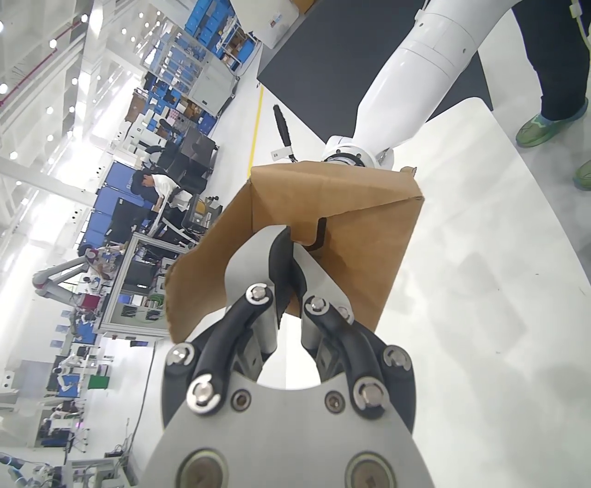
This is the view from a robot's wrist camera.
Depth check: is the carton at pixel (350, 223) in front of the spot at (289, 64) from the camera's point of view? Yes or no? Yes.
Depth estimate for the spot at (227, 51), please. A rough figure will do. Estimated at 520 centimeters.
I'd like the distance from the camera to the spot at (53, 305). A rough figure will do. Close to 525 centimeters.
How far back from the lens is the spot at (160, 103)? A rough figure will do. I'd say 521 centimeters.
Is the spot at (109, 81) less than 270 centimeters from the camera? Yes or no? No.
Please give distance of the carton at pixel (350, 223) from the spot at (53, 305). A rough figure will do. Approximately 808 centimeters.
